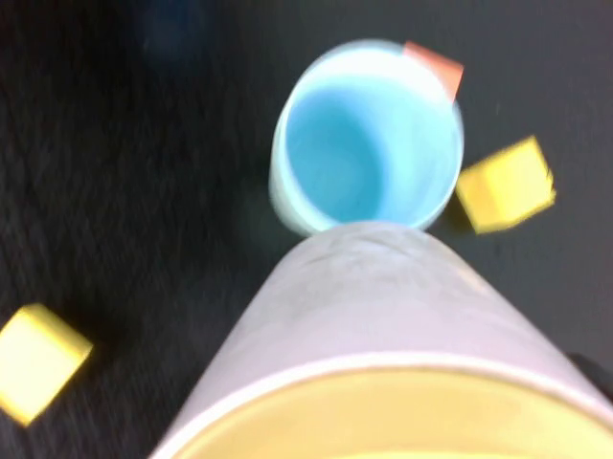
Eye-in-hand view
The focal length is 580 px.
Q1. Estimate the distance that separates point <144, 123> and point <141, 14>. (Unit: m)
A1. 0.06 m

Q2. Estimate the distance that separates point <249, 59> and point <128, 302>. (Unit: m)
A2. 0.15 m

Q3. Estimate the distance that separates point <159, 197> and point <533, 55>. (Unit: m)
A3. 0.24 m

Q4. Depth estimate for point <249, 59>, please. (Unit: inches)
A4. 13 in

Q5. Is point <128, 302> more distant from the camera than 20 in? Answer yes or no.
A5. no

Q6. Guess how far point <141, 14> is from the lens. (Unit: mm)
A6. 315 mm

